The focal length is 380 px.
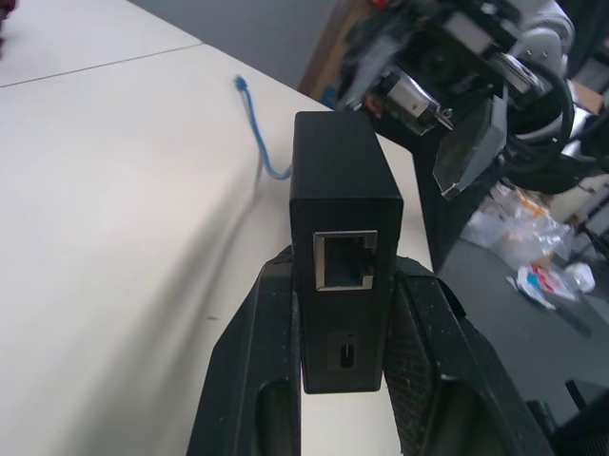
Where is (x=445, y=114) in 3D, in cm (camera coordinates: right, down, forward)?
(6.6, -5.4, 17.5)

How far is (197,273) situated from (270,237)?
73mm

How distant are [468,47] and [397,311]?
13.3 centimetres

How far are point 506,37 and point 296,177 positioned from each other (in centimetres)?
13.4

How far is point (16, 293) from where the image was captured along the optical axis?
6.82 inches

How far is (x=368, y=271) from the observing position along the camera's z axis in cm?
7.3

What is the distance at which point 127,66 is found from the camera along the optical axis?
0.407 m

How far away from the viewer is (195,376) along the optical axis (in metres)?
0.180

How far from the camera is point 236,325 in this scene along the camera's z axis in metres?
0.069

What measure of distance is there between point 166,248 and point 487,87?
0.196m

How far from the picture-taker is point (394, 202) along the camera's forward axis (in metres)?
0.069

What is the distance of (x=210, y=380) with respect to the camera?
60 millimetres

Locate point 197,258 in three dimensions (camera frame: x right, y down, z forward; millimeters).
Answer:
(-68, 19, 239)

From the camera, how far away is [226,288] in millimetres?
230

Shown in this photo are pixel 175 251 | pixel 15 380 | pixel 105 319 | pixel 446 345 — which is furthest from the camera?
pixel 175 251

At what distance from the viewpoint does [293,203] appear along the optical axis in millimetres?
69

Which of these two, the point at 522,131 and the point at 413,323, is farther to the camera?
the point at 522,131

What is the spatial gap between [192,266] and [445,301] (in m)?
0.188

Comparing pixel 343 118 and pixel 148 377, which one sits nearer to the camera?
pixel 343 118

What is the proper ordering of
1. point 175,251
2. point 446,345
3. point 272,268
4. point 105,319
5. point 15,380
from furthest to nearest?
point 175,251 → point 105,319 → point 15,380 → point 272,268 → point 446,345

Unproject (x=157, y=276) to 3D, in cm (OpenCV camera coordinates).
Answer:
(-8.4, 2.7, 21.4)

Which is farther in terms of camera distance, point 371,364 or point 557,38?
point 557,38

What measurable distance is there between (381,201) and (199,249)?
196 millimetres
